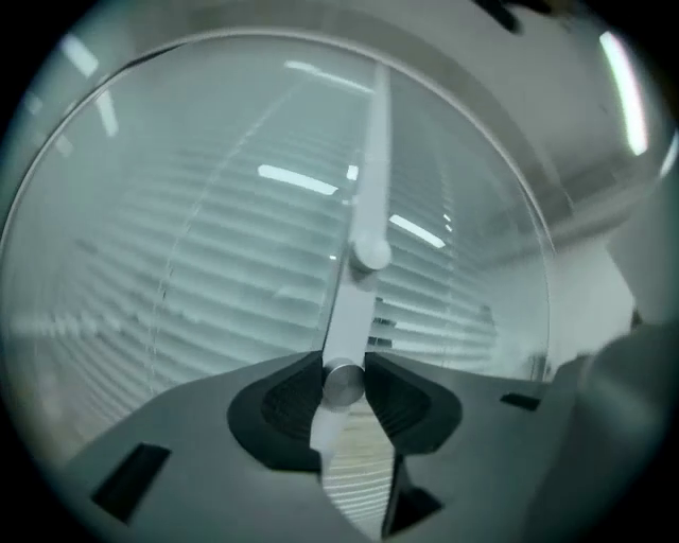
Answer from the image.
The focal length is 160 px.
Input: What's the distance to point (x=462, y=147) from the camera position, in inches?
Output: Approximately 15 inches.
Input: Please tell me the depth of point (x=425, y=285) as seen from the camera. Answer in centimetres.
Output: Approximately 19 centimetres.
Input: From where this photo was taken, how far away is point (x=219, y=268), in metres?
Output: Approximately 0.13 metres.
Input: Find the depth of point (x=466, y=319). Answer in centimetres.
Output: Approximately 21 centimetres.
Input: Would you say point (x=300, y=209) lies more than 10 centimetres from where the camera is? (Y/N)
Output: Y.
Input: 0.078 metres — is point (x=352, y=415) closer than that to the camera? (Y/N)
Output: N.
